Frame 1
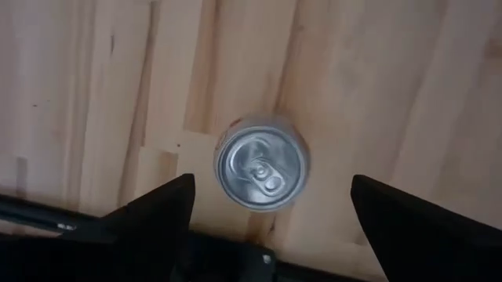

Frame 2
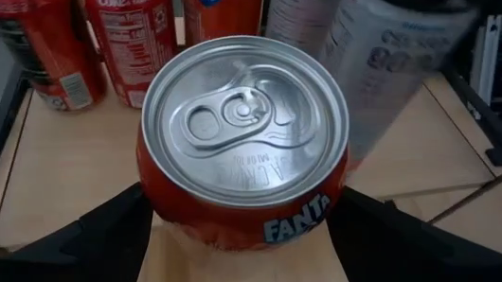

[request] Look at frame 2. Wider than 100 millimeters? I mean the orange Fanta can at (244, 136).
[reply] no
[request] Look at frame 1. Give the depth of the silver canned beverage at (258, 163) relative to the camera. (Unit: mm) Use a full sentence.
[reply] In camera coordinates, the silver canned beverage at (258, 163) has a depth of 155 millimeters.
